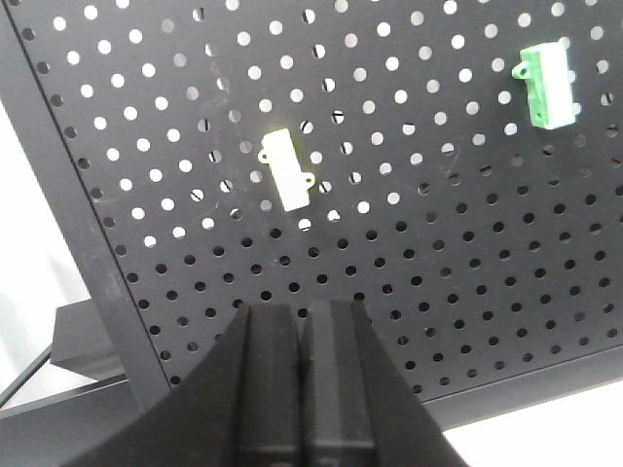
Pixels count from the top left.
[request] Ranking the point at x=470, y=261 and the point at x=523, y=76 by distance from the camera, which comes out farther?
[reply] point at x=470, y=261
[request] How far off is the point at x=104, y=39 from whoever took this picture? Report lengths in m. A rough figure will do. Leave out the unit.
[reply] 0.22
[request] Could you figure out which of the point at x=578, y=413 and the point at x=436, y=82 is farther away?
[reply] point at x=578, y=413
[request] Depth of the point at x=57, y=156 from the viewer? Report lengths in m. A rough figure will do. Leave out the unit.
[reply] 0.23
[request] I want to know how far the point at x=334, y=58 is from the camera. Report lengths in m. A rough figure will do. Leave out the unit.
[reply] 0.22
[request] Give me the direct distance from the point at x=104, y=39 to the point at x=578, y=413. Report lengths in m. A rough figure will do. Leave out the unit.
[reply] 0.31
